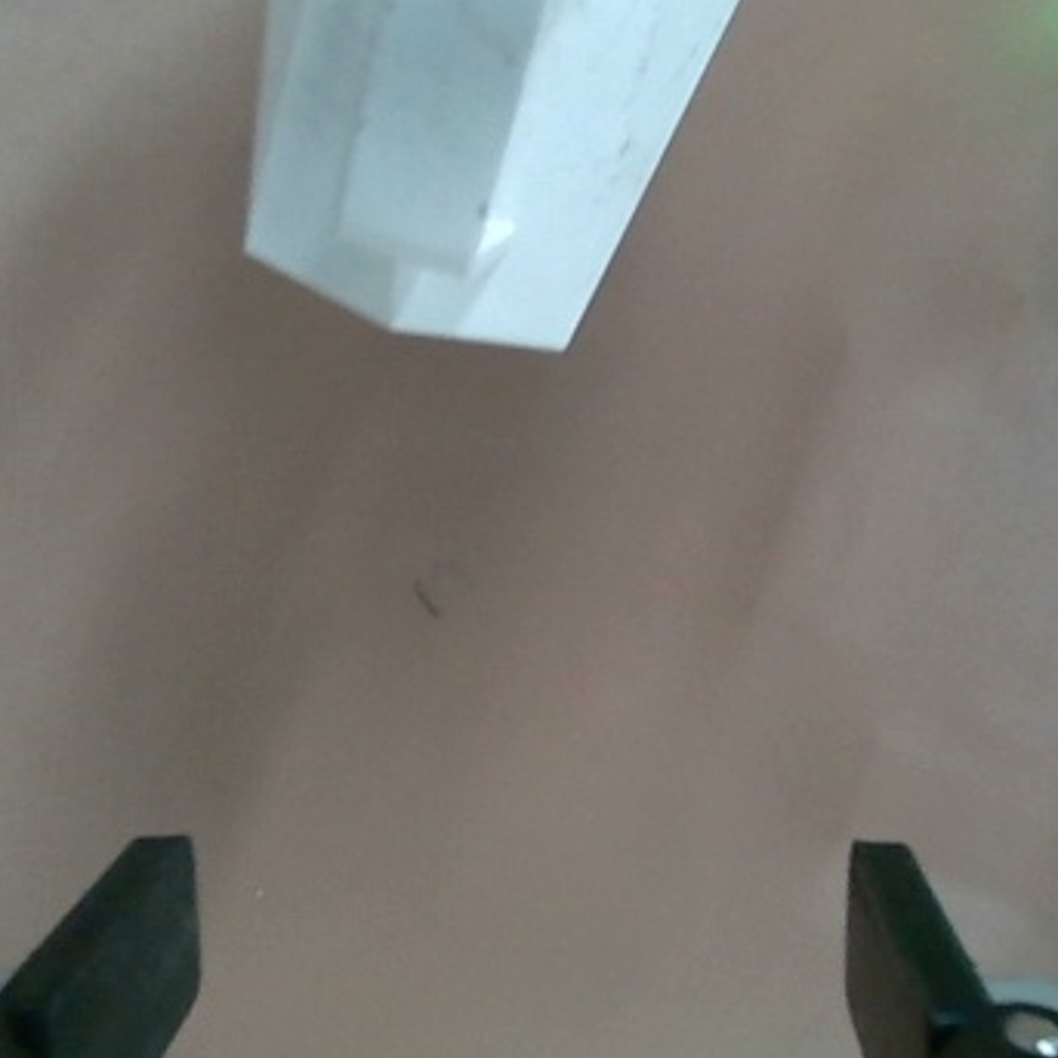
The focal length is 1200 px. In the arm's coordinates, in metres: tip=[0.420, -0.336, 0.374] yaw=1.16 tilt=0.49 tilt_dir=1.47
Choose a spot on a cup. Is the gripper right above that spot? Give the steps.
Cup: pixel (529, 13)
Where the gripper would land: (167, 671)
Gap right in the picture ≈ 0.010 m
Gap up in the picture ≈ 0.135 m
Picture right, in the arm's axes = (cos(yaw), sin(yaw)) = (cos(1.16), sin(1.16)) = (0.399, 0.917)
Picture up, in the arm's axes = (-sin(yaw), cos(yaw)) = (-0.917, 0.399)
Move = gap right · picture right + gap up · picture up = 0.010 · (0.399, 0.917) + 0.135 · (-0.917, 0.399) = (-0.120, 0.063) m
New position = tip + move = (0.420, -0.336) + (-0.120, 0.063) = (0.300, -0.273) m
Distance to move = √((-0.120)² + 0.063²) = 0.136 m
Lined up (within 0.02 m)? 0.136 ≥ 0.02, so no
